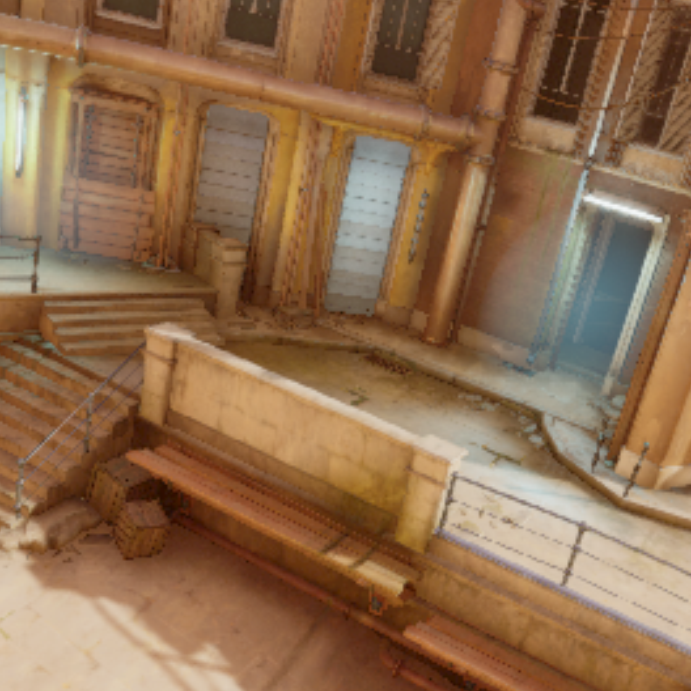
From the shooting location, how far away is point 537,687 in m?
10.3

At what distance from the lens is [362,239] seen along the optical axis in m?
18.6

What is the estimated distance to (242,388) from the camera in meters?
12.6

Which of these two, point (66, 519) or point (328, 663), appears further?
point (66, 519)

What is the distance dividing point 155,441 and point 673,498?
8.49 m

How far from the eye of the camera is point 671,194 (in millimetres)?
15645

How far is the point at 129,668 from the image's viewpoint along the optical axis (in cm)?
1104

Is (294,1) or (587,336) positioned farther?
(587,336)

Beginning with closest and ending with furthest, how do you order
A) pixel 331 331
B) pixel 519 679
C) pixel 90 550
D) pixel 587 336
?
1. pixel 519 679
2. pixel 90 550
3. pixel 331 331
4. pixel 587 336

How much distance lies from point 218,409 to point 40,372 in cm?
352

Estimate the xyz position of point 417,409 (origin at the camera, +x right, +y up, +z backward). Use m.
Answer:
(1.37, -1.20, -15.23)

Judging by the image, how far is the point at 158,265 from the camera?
17.8 metres

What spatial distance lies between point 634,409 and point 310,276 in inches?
307

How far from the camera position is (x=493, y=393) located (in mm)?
16234

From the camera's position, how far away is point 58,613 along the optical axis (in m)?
11.5

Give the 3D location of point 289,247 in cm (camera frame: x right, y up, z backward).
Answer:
(-110, 204, -1798)

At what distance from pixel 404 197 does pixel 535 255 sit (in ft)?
10.3

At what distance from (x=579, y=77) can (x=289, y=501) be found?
15017 millimetres

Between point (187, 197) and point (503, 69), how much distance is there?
6.86 metres

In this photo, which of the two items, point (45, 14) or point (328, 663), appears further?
point (45, 14)

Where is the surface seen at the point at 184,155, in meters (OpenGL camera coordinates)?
(-3.11, 3.75, -17.28)

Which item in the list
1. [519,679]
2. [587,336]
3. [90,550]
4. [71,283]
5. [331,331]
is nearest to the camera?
[519,679]

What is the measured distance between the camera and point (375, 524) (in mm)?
11809
